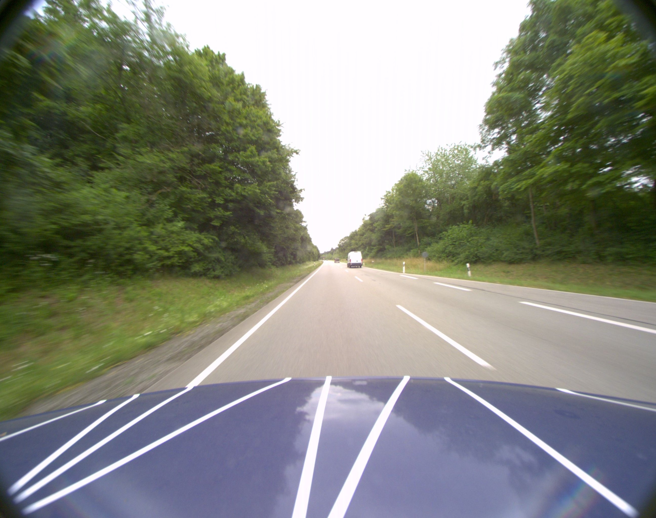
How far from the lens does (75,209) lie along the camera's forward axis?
7.25 m

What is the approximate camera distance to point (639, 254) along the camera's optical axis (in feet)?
35.9

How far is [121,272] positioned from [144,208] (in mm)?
2522

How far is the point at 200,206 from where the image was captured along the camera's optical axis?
11.9 metres

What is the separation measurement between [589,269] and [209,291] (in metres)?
19.9

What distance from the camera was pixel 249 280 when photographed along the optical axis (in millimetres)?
17254

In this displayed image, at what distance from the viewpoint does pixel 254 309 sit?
8.07 metres

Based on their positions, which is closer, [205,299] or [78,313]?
[78,313]

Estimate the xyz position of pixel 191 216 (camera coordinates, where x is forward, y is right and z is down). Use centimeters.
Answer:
(1419, -849, -277)

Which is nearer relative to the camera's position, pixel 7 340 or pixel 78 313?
pixel 7 340

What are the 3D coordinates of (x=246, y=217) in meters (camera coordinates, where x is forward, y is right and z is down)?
(18.33, -6.61, -3.50)

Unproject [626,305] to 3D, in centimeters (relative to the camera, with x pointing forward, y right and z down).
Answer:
(682, 880, 131)

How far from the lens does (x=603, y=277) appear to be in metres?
11.3

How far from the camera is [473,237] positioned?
23.1 meters

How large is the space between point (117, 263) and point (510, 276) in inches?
827

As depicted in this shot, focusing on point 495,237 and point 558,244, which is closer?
point 558,244

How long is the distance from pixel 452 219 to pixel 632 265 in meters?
27.0

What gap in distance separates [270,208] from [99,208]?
33.7 ft

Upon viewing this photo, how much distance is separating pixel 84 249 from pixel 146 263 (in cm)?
224

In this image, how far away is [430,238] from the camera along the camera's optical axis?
108 ft

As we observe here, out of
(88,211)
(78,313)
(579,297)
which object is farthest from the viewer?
(579,297)

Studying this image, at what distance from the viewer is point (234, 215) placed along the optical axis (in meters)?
15.3

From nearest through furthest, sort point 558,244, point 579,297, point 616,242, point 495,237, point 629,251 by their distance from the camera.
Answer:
point 579,297 → point 629,251 → point 616,242 → point 558,244 → point 495,237
